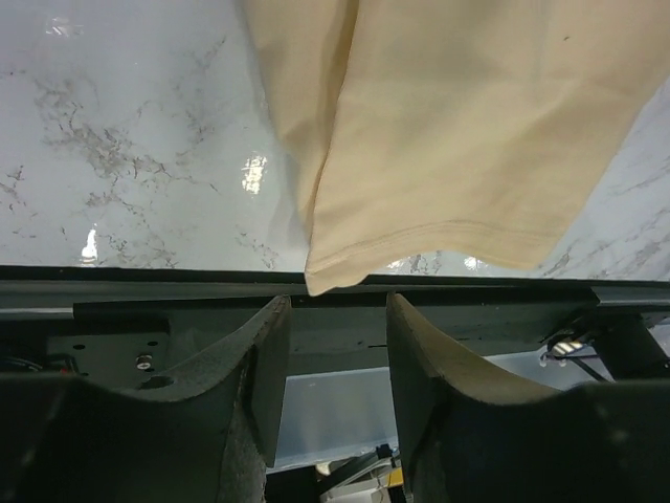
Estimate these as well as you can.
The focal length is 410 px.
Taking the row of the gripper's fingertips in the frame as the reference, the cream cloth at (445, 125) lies above it.
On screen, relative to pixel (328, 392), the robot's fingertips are higher.
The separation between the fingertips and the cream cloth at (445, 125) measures 9.2 cm.
